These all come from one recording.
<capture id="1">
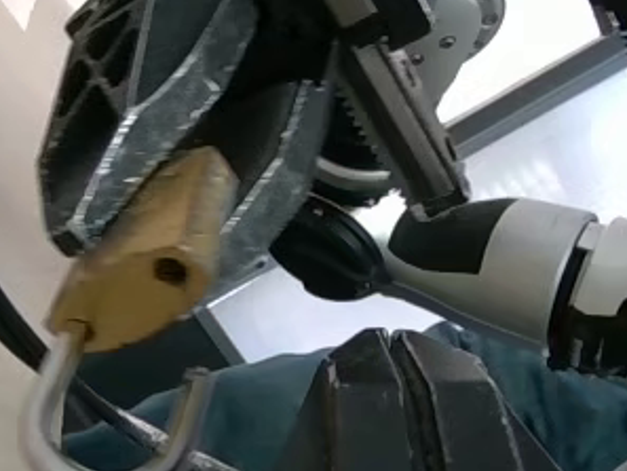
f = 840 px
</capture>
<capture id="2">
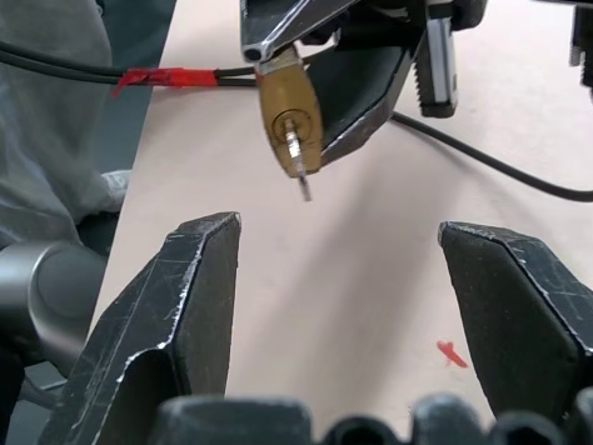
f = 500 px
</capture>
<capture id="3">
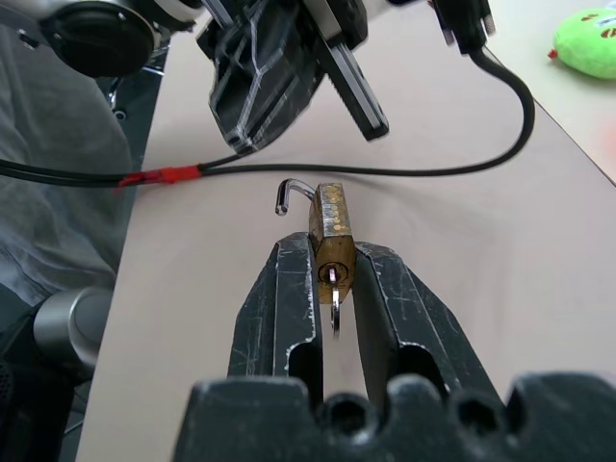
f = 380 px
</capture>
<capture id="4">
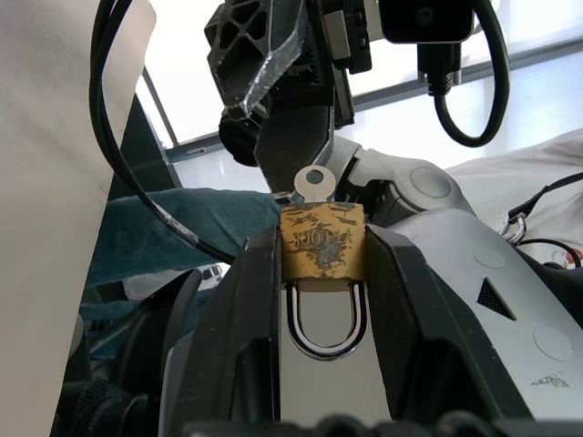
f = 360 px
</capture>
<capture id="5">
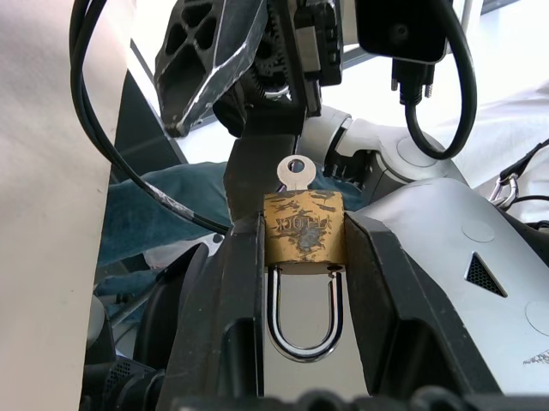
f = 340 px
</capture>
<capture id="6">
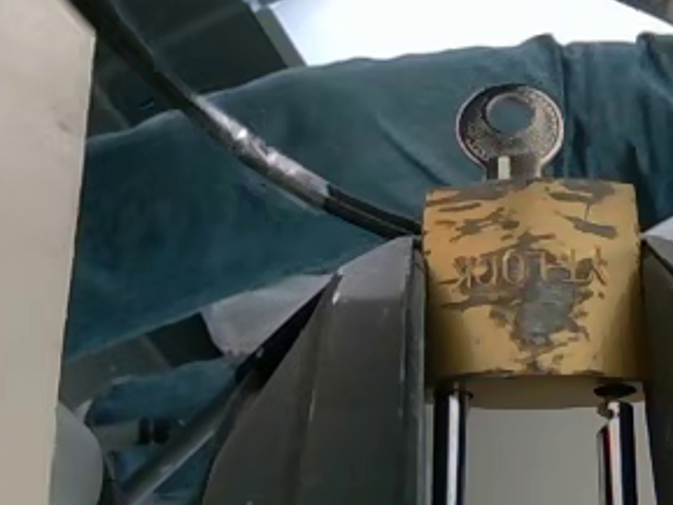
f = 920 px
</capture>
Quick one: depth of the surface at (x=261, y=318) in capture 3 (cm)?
That's 6.7 centimetres.
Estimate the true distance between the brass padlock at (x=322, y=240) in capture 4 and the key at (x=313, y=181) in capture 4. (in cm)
Somewhere around 3.0 centimetres.
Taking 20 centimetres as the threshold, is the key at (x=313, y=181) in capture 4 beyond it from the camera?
No
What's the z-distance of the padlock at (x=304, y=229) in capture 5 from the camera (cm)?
I'd say 9.1 centimetres.
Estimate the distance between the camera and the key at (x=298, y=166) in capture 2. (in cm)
That's 9.4 centimetres.
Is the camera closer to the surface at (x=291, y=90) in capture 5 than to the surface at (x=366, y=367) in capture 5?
No
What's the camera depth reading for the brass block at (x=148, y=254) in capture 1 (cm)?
Approximately 9.8 centimetres.
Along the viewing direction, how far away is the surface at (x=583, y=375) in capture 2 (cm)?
Roughly 6.2 centimetres.
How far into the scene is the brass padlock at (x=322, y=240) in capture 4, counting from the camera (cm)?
It's about 9.1 centimetres away.
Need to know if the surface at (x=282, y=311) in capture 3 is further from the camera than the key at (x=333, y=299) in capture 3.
No
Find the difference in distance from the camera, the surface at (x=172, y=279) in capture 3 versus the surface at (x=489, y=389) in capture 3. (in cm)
It's 20.1 centimetres deeper.
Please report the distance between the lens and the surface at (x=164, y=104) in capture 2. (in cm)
The camera is 32.5 centimetres from the surface at (x=164, y=104) in capture 2.
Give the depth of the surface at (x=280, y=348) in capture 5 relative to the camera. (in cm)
8.6 centimetres from the camera.
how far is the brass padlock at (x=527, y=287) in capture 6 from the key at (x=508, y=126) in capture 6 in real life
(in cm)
Around 2.2 centimetres, point to point.
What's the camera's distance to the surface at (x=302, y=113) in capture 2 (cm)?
Approximately 9.6 centimetres.
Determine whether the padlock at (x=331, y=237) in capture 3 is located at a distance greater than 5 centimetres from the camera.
Yes
